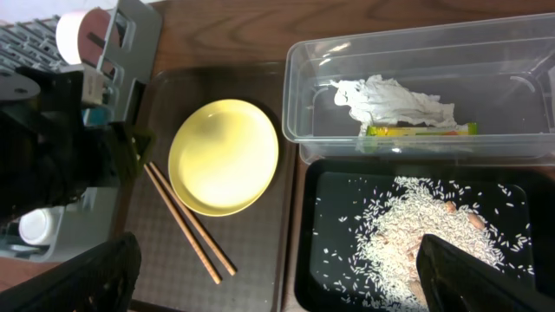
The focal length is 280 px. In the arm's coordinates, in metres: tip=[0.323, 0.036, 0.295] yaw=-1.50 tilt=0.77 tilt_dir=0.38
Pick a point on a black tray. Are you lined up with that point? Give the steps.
Black tray: pixel (328, 187)
Going straight down, the gripper lands at: (341, 245)
Gap right in the image: about -0.014 m
Gap up in the image: about 0.077 m
Image right, in the arm's axes = (cos(yaw), sin(yaw)) = (cos(-1.50), sin(-1.50)) = (0.071, -0.997)
Image up, in the arm's axes = (-sin(yaw), cos(yaw)) = (0.997, 0.071)
Move = gap right * image right + gap up * image up = -0.014 * (0.071, -0.997) + 0.077 * (0.997, 0.071) = (0.076, 0.019) m
New position = tip + move = (0.323, 0.036) + (0.076, 0.019) = (0.399, 0.055) m
Length of the move = sqrt(0.076^2 + 0.019^2) = 0.078 m
Lined up (within 0.02 m)? 0.078 >= 0.02, so no
